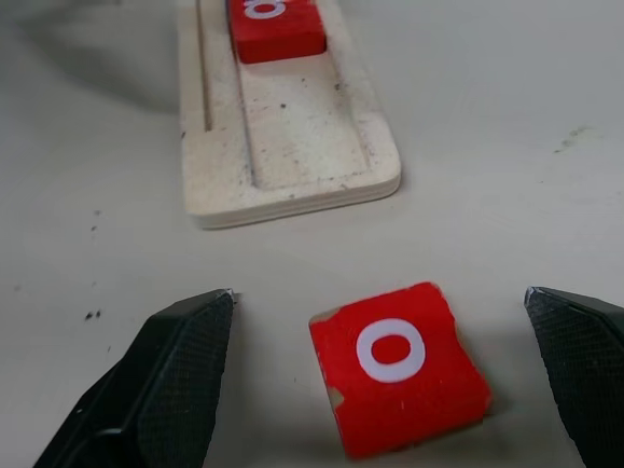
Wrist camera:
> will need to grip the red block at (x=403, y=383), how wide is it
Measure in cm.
2.9
